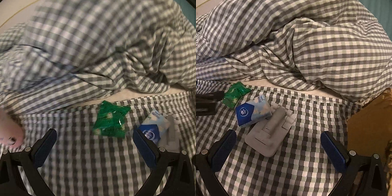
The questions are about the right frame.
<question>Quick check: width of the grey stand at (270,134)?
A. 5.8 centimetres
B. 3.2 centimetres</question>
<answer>A</answer>
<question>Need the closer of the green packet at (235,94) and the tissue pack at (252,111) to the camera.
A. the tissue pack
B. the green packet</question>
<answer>A</answer>
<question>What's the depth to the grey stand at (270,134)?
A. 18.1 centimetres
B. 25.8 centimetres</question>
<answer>A</answer>
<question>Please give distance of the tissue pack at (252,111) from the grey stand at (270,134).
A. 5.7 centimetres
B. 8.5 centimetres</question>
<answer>A</answer>
